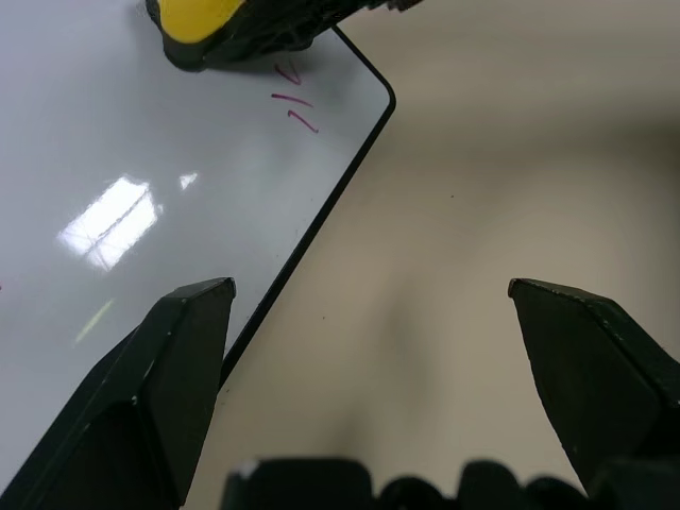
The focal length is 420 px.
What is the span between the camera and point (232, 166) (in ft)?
0.554

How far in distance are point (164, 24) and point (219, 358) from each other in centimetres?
12.6

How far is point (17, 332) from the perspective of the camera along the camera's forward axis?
0.116 m

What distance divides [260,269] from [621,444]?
0.125 m

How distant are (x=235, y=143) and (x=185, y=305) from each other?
0.370ft

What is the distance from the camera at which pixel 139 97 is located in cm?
15.5

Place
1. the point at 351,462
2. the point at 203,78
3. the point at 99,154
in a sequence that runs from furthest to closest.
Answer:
the point at 203,78, the point at 99,154, the point at 351,462

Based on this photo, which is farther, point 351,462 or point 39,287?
point 39,287

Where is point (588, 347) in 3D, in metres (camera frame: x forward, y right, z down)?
(0.074, 0.044, 0.016)

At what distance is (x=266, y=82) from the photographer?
0.624 ft

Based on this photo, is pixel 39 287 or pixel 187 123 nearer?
pixel 39 287

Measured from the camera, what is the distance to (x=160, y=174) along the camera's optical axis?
0.497ft

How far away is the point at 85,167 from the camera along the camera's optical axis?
0.138m

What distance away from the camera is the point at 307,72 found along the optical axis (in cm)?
20.6

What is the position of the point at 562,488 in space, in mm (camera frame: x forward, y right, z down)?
(53, 29, 30)

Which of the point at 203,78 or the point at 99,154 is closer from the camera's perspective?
the point at 99,154

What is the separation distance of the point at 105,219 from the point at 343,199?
0.104 metres

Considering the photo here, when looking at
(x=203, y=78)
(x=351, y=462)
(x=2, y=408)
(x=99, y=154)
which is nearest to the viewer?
(x=351, y=462)

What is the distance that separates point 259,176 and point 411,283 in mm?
79

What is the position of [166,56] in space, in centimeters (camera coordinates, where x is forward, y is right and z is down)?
(16.6, -6.9, -8.0)

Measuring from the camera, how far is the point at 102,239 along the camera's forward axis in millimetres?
136

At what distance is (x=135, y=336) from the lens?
0.068 meters

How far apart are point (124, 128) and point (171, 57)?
37mm
